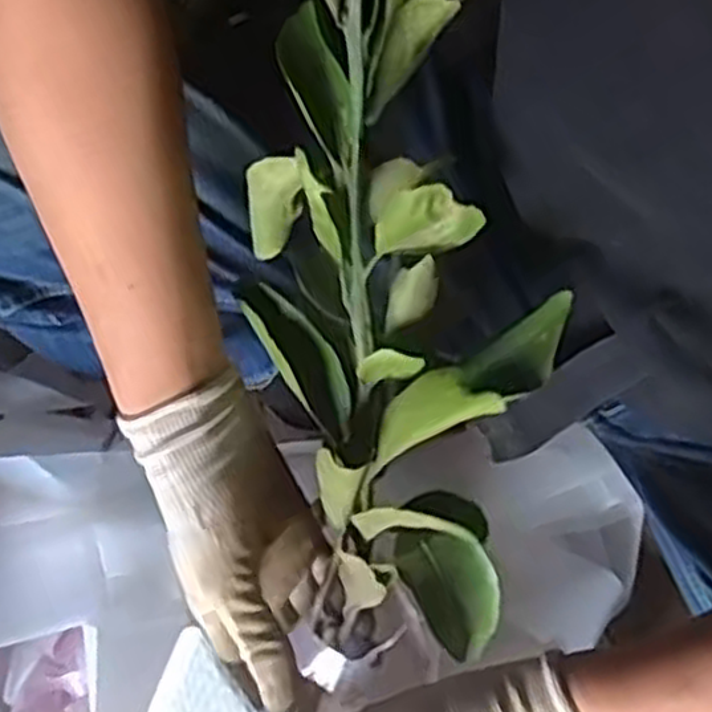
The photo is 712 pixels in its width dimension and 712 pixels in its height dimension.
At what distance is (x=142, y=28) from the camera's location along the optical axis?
0.347m

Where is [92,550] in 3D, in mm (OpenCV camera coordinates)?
(-174, 127, 624)

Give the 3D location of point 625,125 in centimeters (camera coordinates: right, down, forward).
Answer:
(8.2, -7.1, 28.8)

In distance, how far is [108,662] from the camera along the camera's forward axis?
60.4cm

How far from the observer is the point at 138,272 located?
1.286 ft

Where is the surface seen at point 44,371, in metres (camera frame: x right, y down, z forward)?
(-0.239, 0.011, 0.721)

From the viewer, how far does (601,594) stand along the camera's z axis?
28.62 inches

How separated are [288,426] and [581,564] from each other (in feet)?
0.860

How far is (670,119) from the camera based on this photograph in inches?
10.99

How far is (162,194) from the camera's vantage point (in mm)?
385

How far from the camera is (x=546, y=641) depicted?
71.5cm

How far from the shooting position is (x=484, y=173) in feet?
1.686

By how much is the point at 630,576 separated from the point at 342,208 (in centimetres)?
48.6

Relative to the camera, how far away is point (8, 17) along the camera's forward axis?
13.18 inches
